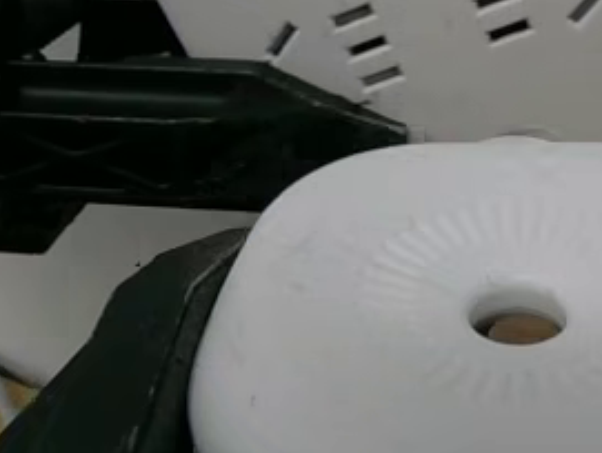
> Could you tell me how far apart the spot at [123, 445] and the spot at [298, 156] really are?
9.4 cm
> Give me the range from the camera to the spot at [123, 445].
6.4 cm
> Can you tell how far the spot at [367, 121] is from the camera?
15.4 cm
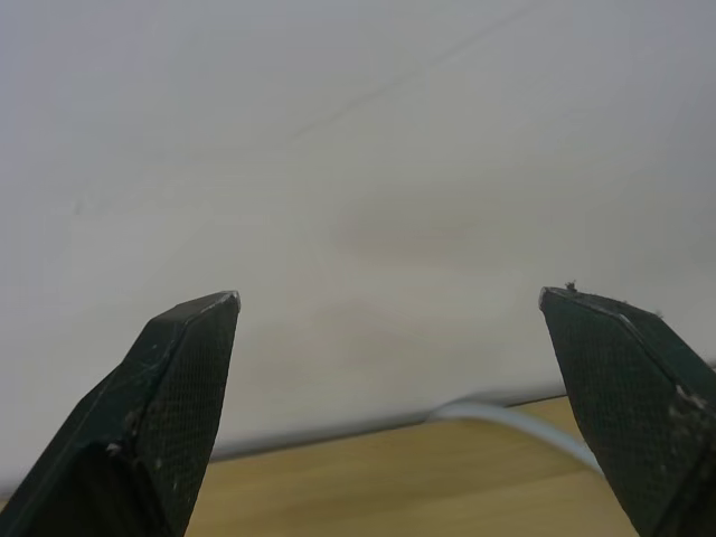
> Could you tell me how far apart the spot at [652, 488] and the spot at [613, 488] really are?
1.1 cm
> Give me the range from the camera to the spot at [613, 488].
7.4 cm
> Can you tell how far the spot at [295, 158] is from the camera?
12.1 cm
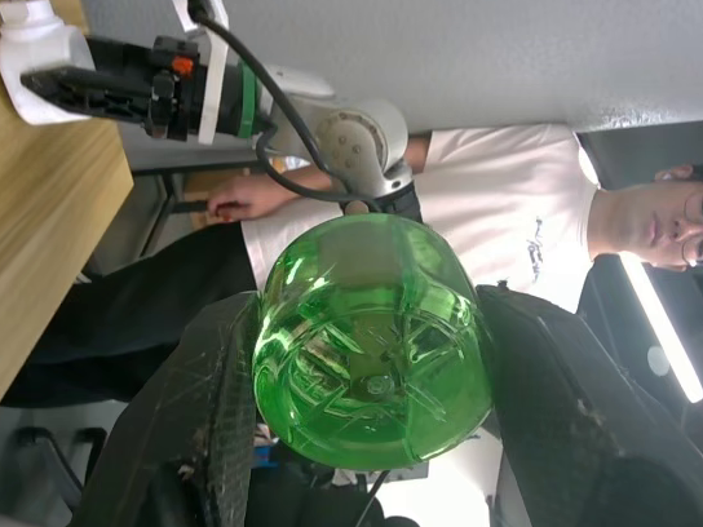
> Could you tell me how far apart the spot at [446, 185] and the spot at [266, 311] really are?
81.0 cm
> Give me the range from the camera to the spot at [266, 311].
9.3 cm
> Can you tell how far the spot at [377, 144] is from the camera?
35.5 cm
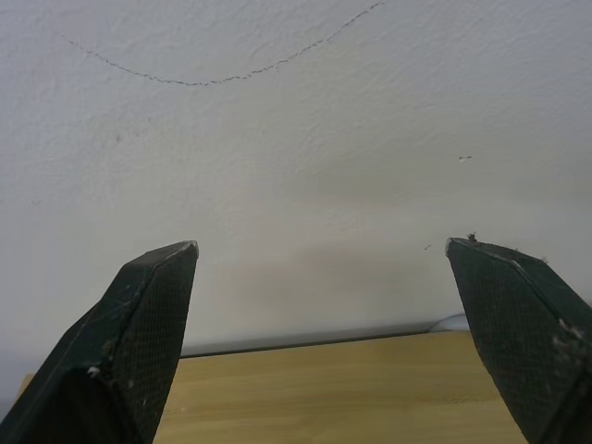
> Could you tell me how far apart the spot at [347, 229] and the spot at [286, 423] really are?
11.4 cm
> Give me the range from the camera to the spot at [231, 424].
19.8 cm
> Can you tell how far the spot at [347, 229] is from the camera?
14.9 cm
